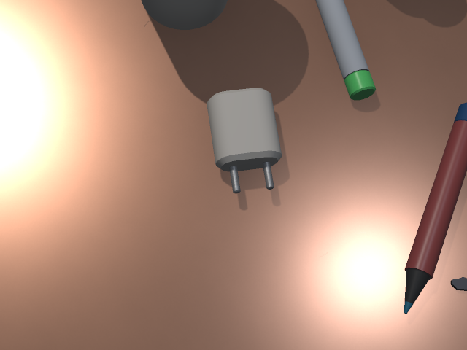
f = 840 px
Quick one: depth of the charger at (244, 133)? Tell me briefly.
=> The camera depth at the charger at (244, 133) is 470 mm.
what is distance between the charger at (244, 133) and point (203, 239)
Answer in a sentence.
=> Taking depth into account, the charger at (244, 133) and point (203, 239) are 64 mm apart.
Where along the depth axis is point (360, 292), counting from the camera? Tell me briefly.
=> In camera coordinates, point (360, 292) has a depth of 465 mm.
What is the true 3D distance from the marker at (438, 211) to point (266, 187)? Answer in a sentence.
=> The direct distance between the marker at (438, 211) and point (266, 187) works out to 96 mm.
